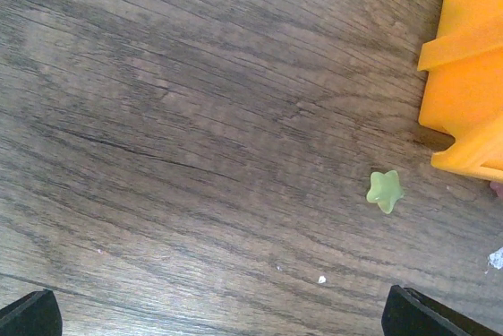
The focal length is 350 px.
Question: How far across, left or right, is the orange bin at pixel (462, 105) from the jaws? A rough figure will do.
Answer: Right by 4 inches

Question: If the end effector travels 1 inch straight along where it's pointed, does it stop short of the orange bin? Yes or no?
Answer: Yes

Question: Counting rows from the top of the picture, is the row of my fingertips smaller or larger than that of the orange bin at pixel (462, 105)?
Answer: Larger

